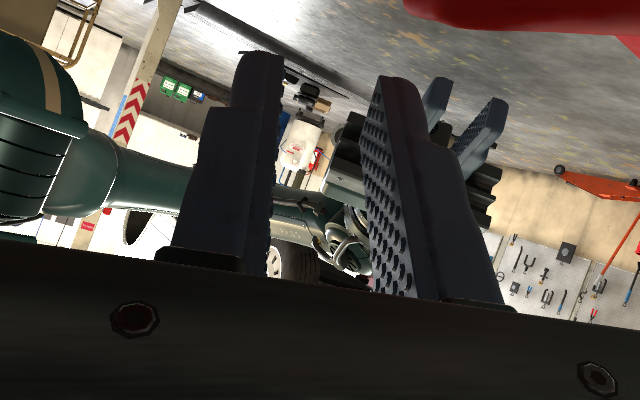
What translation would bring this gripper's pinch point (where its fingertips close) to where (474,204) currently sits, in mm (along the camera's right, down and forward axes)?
(104, 29, 252)

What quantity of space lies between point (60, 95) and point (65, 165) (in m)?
0.090

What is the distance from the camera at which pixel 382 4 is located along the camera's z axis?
3.159 m

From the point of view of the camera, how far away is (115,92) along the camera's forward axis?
8769mm

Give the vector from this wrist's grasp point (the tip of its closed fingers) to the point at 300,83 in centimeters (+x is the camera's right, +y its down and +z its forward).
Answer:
(-20.6, -119.8, 608.3)

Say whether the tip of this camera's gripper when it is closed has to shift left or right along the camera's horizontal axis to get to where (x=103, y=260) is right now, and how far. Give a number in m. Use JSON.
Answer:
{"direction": "left", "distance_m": 0.024}

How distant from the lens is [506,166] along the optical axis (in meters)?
6.654

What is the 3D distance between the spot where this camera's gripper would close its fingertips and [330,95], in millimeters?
6206

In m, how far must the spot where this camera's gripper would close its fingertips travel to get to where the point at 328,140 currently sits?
9.910

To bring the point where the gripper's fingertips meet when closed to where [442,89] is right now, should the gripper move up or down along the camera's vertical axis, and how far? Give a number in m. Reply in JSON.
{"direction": "up", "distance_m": 0.033}

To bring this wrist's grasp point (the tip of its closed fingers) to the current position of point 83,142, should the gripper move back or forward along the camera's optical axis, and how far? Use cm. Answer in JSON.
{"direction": "forward", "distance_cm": 35.7}

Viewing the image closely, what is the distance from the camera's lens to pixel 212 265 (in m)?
0.080

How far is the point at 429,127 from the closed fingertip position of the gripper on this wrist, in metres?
0.187

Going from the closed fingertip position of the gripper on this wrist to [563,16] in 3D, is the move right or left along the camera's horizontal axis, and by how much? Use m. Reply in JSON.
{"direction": "right", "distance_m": 0.027}

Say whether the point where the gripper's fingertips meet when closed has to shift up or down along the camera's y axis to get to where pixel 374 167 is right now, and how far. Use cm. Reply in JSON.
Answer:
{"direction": "down", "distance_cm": 1.8}

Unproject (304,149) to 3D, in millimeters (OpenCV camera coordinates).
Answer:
(-216, -705, 8291)

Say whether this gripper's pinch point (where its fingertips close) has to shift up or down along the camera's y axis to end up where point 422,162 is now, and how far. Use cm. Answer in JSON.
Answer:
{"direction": "down", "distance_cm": 1.8}

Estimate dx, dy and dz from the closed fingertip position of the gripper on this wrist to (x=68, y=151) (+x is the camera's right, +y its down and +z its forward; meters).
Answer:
(-0.214, -0.016, 0.352)

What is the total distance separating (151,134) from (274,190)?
29.310 feet

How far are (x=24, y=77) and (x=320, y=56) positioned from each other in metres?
4.582
